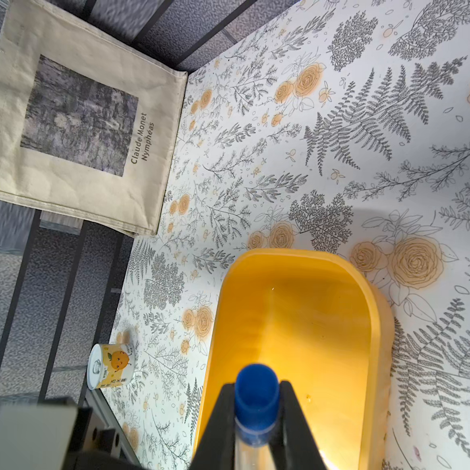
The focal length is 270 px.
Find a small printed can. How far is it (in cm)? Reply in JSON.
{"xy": [113, 358], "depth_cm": 50.3}
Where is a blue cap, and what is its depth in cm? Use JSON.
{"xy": [255, 381], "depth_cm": 8.4}
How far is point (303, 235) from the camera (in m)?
0.303
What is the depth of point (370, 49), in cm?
28.9
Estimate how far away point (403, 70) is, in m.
0.258
